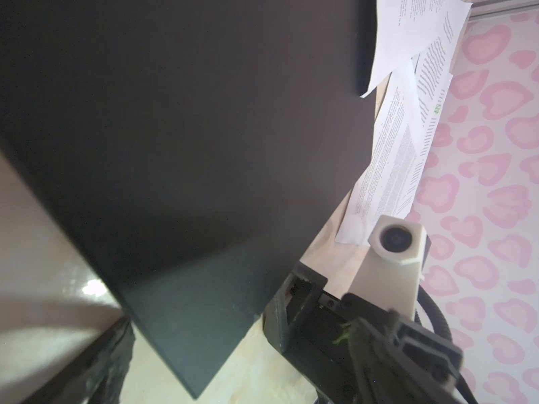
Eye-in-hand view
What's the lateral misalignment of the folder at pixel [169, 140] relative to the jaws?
0.9 inches left
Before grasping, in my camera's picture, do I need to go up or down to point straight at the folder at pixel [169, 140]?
up
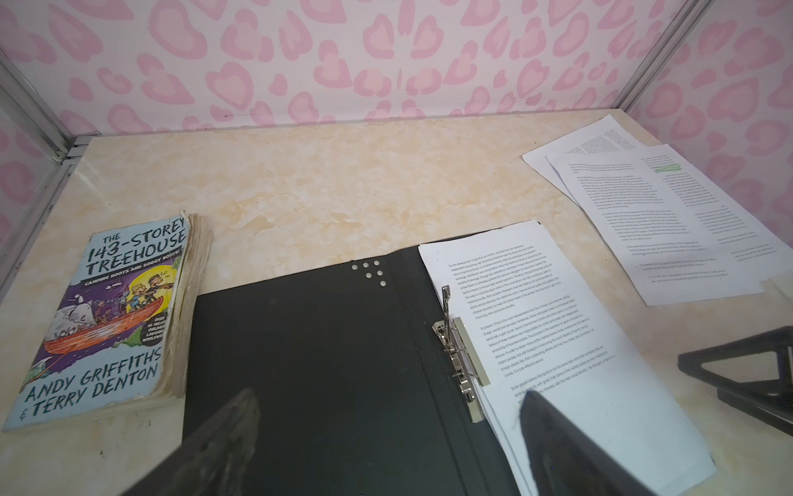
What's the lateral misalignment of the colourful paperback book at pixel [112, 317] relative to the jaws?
10.7 inches left
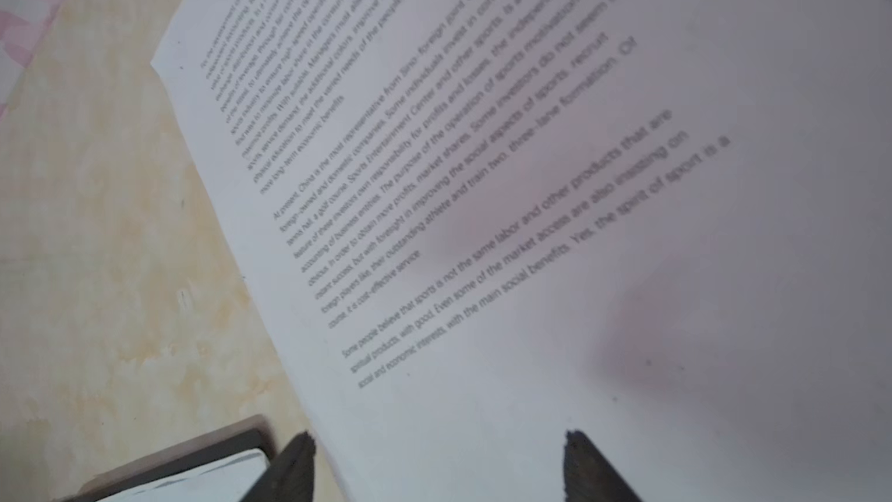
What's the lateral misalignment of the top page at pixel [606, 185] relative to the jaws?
1.9 inches right
